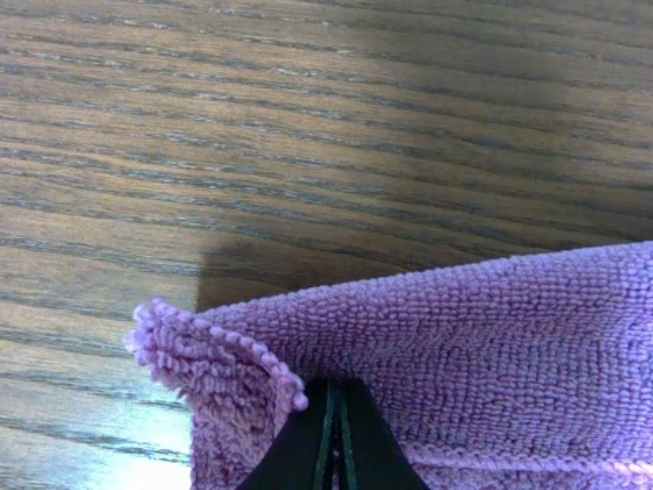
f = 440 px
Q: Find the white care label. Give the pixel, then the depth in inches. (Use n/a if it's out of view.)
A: n/a
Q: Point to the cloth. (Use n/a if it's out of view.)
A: <509, 355>
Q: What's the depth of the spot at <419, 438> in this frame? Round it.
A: ~4 in
